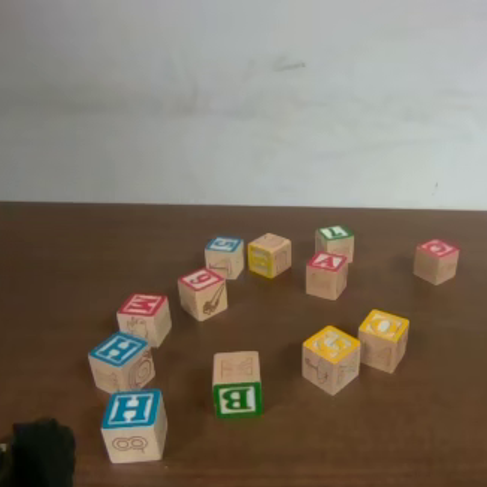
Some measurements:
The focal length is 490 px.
Checking: how far is the plain wooden block located at x=203, y=301 from my camera right now? (Unit: inches) Answer in JSON.
Answer: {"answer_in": 15.6}
Estimate how much forward motion is left before the fingertips draw even with the cube located at x=383, y=329. (Unit: inches) Answer in JSON.
Answer: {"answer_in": 8.9}
What's the sideways correction so the jaws line up with the cube located at x=383, y=329? (Unit: inches) Answer in JSON. Count right as positive.
Answer: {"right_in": 2.0}
With respect to the gripper, is the plain wooden block located at x=203, y=301 located on the left or on the right? Answer in JSON.
Answer: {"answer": "left"}
